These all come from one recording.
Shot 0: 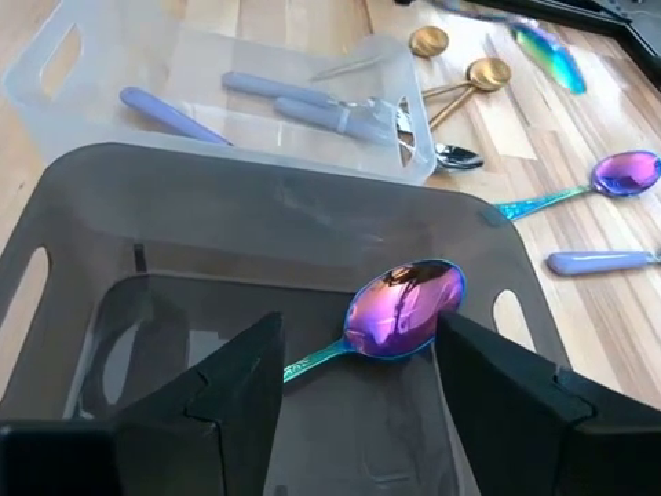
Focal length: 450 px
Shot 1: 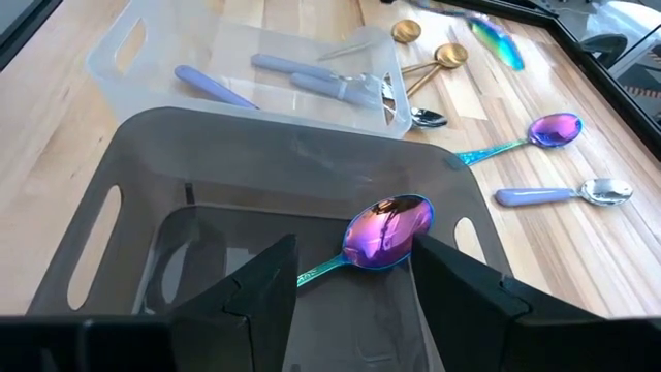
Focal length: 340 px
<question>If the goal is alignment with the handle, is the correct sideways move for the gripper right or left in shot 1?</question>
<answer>right</answer>
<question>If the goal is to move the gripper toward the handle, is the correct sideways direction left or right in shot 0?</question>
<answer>right</answer>
